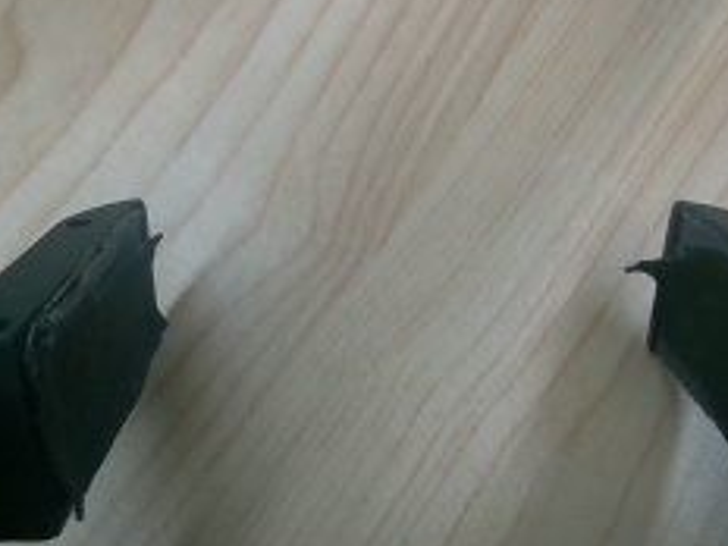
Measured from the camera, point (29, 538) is 6.9 cm away.
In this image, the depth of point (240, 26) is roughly 12.4 cm.
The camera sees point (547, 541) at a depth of 9.5 cm.
